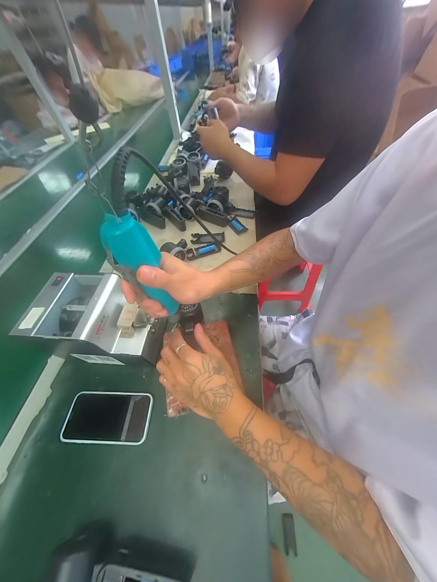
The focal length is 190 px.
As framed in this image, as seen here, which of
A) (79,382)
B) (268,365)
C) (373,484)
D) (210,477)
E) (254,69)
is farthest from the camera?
(254,69)

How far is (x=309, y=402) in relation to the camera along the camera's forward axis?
41.4 centimetres

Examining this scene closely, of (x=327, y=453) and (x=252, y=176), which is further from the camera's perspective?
(x=252, y=176)

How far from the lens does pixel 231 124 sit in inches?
27.97

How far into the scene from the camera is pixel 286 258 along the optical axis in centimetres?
38.4

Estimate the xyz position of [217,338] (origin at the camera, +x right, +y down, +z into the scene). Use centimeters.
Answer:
(-0.2, 9.2, 36.3)

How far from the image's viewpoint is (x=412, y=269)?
7.80 inches

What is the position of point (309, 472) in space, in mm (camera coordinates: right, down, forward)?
(109, 217, 223)

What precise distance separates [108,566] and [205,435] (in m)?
0.163

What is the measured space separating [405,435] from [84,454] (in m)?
0.446

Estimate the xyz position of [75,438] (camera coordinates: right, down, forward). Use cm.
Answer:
(-24.0, 24.7, 31.2)

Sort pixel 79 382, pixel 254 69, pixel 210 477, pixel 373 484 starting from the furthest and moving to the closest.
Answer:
1. pixel 254 69
2. pixel 79 382
3. pixel 210 477
4. pixel 373 484

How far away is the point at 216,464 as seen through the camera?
0.293m

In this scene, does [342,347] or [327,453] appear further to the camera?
[342,347]

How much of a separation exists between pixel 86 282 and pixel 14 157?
1.404 m

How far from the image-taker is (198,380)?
0.867 feet

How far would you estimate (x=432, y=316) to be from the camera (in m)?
0.180

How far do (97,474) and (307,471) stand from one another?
1.026ft

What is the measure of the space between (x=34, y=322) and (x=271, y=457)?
386 millimetres

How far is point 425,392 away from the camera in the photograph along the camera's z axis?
0.179 m

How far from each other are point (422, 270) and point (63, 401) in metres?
0.571

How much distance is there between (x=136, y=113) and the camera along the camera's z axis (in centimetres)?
166.7

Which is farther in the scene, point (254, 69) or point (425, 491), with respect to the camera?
point (254, 69)
